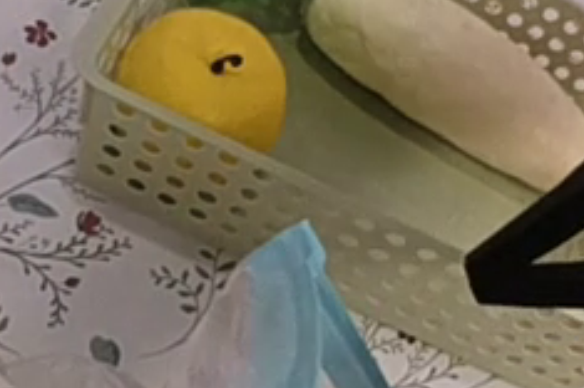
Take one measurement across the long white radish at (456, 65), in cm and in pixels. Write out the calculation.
Actual size ≈ 6.5 cm
Opposite edges: (417, 123), (485, 25)
Size in the image = √((485 − 417)² + (123 − 25)²) = 119 px
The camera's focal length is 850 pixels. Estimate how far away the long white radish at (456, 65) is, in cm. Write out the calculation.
Depth = focal length × actual size / size in the image = 850 × 6.5 / 119 = 46.4 cm
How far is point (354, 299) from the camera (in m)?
0.39
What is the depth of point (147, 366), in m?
0.34
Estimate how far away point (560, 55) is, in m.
0.48
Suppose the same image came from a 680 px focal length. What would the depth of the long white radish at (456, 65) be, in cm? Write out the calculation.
Depth = focal length × actual size / size in the image = 680 × 6.5 / 119 = 37.1 cm
